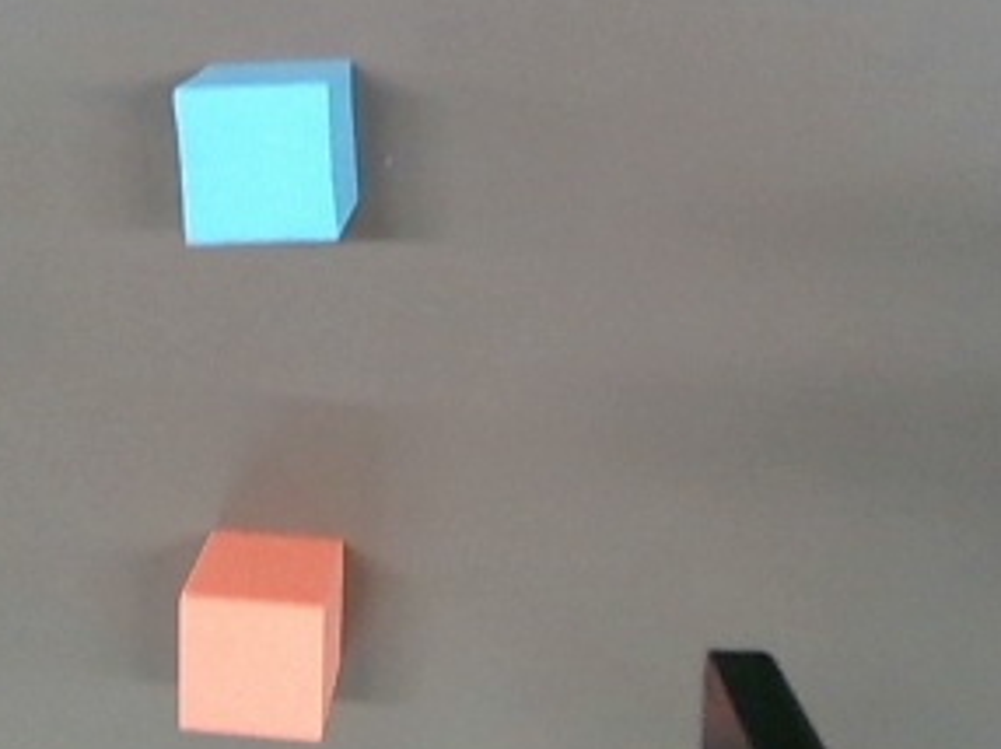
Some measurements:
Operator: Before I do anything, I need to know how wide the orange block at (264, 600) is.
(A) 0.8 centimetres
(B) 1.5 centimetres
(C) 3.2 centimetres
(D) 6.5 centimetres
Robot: (D)
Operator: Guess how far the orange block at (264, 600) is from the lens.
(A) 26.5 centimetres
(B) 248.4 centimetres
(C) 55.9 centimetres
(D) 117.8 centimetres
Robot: (C)
